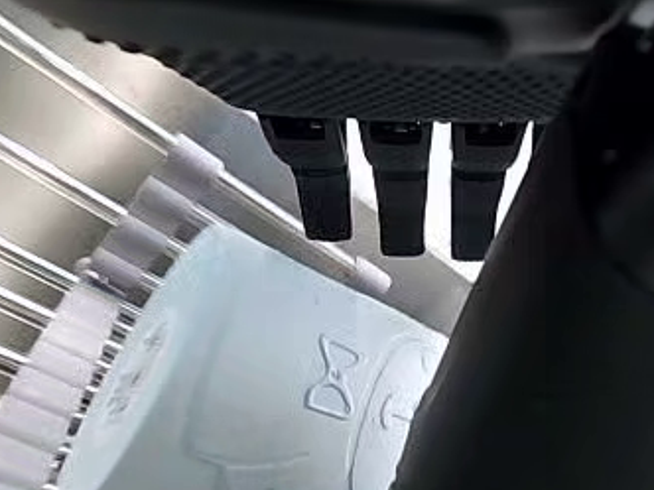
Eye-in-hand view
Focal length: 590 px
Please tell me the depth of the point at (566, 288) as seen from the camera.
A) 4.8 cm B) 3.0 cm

A) 4.8 cm

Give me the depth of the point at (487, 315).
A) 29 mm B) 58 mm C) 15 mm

B) 58 mm

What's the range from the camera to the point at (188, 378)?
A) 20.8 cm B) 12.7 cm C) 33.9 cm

B) 12.7 cm

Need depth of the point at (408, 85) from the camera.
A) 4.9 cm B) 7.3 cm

B) 7.3 cm

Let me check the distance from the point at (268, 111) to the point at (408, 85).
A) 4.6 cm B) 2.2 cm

B) 2.2 cm

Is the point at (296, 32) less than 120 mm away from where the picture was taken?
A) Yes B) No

A) Yes

